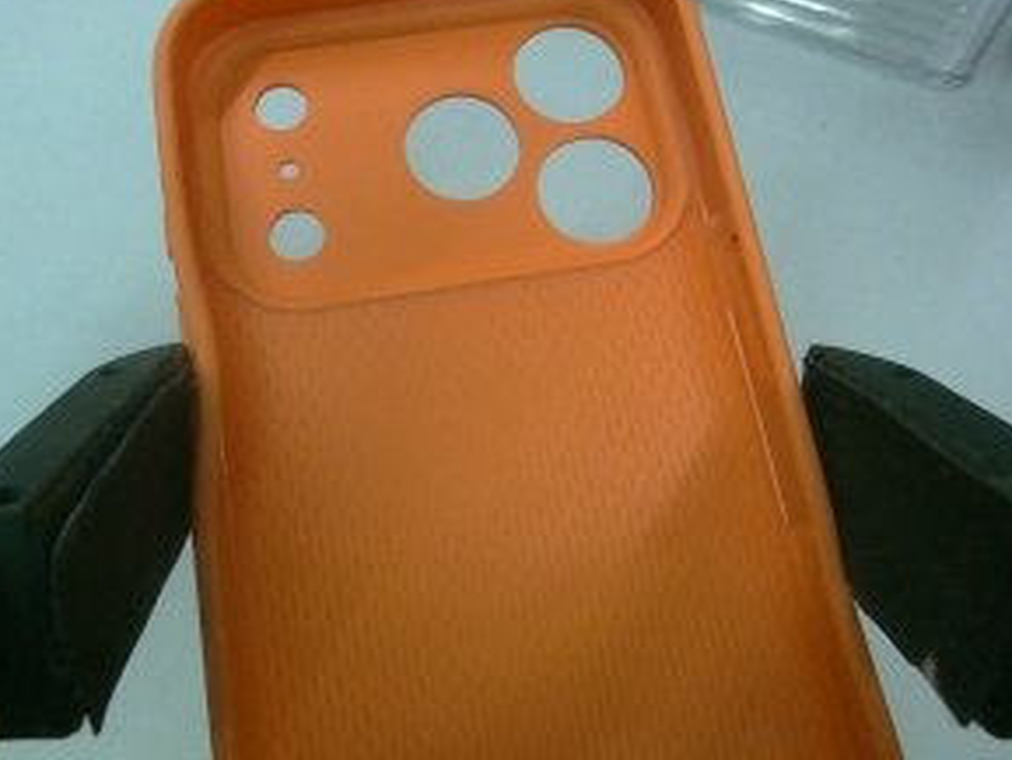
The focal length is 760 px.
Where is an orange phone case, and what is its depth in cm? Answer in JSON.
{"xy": [520, 576], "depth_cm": 8.8}
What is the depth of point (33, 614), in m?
0.06
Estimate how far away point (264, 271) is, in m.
0.10
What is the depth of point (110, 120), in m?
0.27
